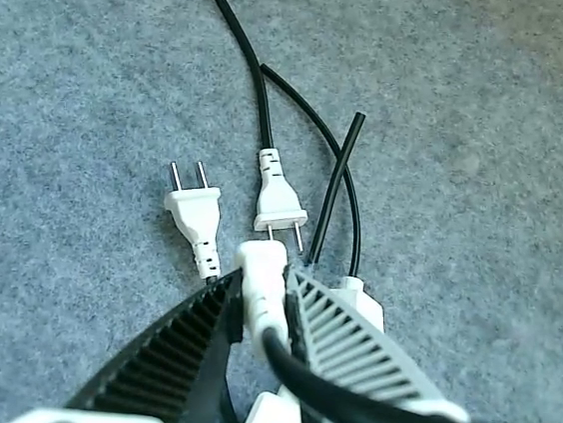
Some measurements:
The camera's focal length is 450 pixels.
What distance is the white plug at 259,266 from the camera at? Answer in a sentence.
From the viewpoint of this photo, the white plug at 259,266 is 12.7 centimeters away.
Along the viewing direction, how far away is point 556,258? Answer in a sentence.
From the lens, point 556,258 is about 25.9 centimeters away.
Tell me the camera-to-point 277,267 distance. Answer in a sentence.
From the lens, point 277,267 is about 12.8 centimeters away.
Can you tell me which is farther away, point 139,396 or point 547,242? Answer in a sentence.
Seen from the camera, of point 139,396 and point 547,242 the further one is point 547,242.
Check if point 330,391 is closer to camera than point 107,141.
yes
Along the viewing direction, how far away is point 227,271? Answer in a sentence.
The distance between the lens and point 227,271 is 20.3 centimeters.
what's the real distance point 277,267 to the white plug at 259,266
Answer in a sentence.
Measured point to point, point 277,267 and the white plug at 259,266 are 0.5 centimeters apart.
